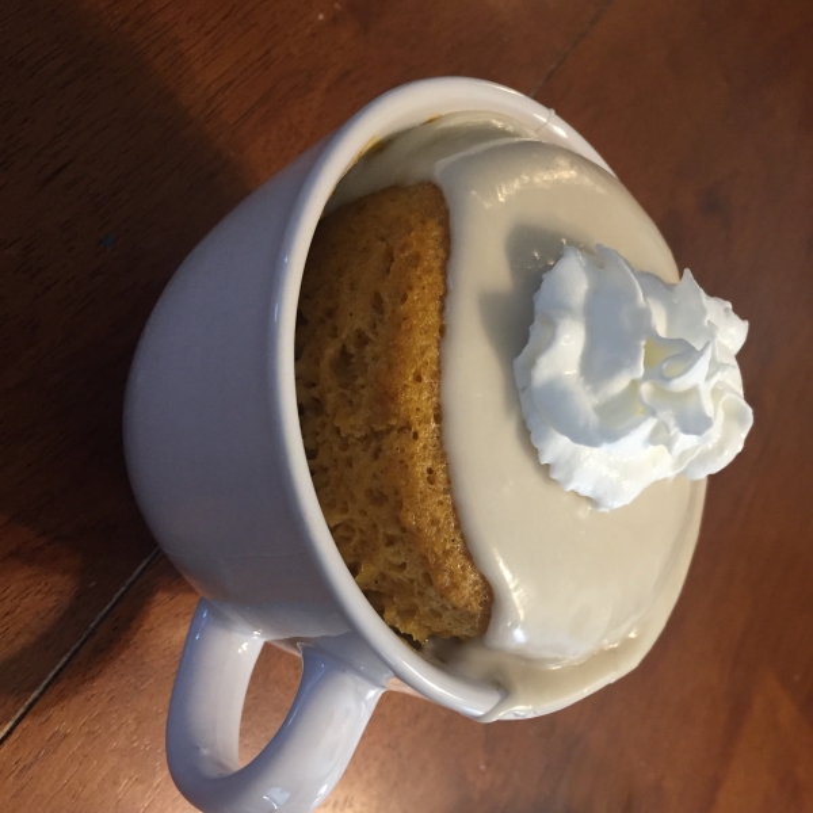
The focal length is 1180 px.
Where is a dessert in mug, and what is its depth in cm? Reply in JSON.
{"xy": [508, 403], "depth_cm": 18.3}
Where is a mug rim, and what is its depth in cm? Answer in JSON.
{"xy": [279, 348], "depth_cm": 16.4}
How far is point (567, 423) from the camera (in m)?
0.18
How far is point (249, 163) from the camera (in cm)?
25.1
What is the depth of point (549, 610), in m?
0.19
